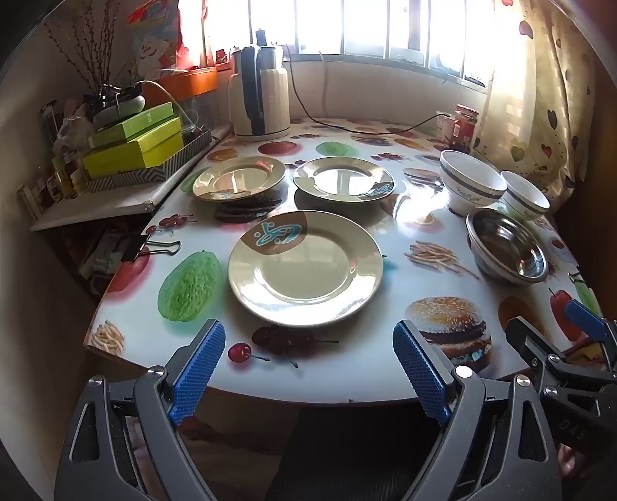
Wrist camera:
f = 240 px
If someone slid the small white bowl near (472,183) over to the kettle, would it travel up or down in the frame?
up
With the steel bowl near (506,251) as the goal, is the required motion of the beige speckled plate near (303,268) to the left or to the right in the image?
right
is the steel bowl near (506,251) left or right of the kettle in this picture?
right
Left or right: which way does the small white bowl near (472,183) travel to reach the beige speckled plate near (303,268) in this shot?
left
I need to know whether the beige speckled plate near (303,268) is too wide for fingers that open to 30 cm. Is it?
no
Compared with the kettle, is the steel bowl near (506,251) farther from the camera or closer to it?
closer
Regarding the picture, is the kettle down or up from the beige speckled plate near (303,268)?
up
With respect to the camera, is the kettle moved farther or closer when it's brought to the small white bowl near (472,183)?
closer
